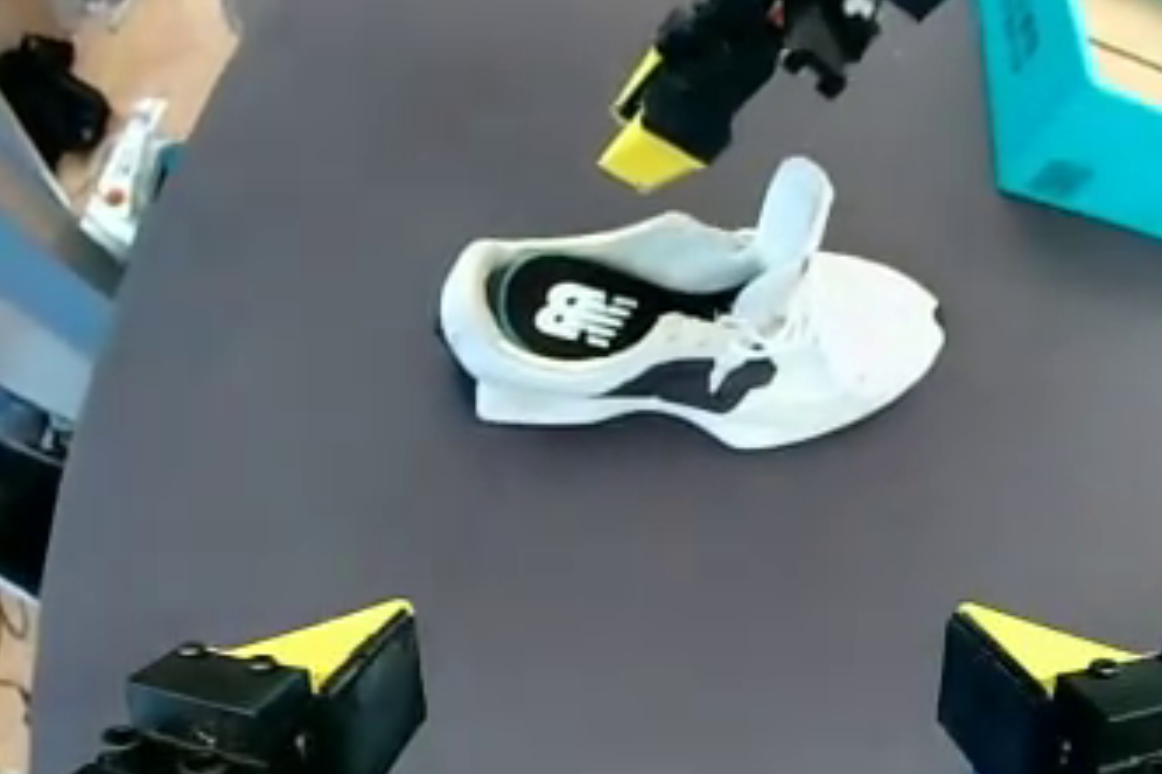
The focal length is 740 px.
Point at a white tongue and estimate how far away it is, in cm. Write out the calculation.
Location: (796, 208)
Edge pixels: (758, 325), (812, 162)
Span in pixels = sqrt((812 - 758)^2 + (325 - 162)^2) = 172 px
Actual span: about 8.1 cm
Distance = focal length * actual span / span in pixels = 740 * 8.1 / 172 = 34.8 cm
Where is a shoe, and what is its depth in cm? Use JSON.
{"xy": [757, 337], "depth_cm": 36.7}
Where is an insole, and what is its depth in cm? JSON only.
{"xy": [572, 309], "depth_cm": 38.3}
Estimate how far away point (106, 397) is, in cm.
40.6
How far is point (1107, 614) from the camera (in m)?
0.425
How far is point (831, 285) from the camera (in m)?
0.407
